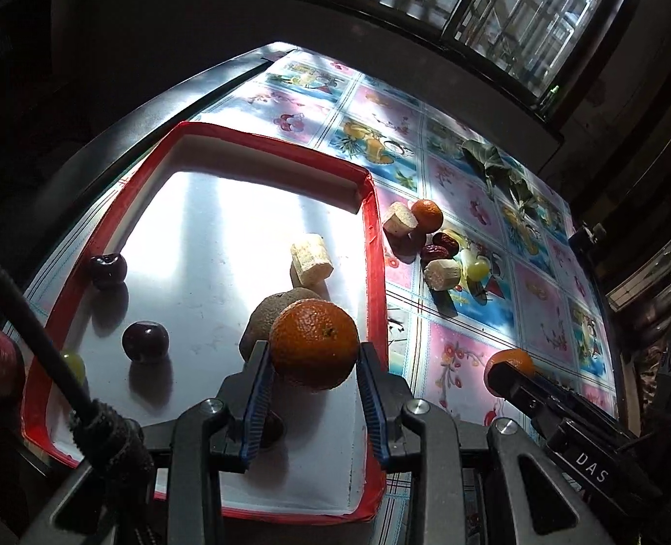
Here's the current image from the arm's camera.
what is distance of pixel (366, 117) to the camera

roughly 0.436 m

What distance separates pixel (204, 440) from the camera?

roughly 0.060 m

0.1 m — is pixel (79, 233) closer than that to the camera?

no

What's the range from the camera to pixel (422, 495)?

roughly 0.046 m

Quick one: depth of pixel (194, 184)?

roughly 0.237 m

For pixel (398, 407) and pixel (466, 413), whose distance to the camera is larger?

pixel (466, 413)

